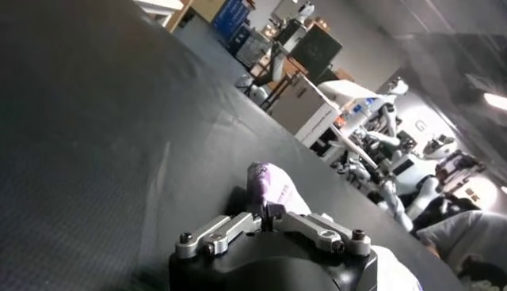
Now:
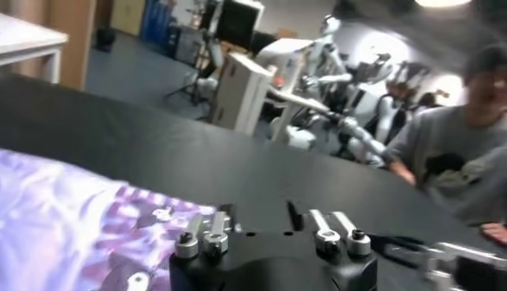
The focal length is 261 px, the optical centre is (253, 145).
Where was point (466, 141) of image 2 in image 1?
out of view
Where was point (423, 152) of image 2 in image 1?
[466, 249]
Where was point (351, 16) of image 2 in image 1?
[412, 85]
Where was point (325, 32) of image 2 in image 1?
[390, 91]
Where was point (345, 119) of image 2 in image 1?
[386, 182]
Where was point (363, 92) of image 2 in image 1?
[411, 164]
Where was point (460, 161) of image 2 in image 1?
[504, 280]
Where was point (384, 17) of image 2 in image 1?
[444, 98]
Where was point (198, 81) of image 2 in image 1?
[252, 86]
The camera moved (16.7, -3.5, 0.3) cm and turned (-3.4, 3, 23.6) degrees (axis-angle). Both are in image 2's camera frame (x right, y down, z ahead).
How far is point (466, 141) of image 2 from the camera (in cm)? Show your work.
In image 1: out of view, so can't triangulate
Depth ≈ 98.4 cm
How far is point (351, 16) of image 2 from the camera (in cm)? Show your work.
In image 1: (412, 85)
Lens distortion: small
With the camera's turn undone = (412, 85) rotated by (3.4, -3, -23.6) degrees = (358, 15)
Disparity in x = 358 - 351 = 7 px, too small to triangulate
Depth ≈ 630.0 cm
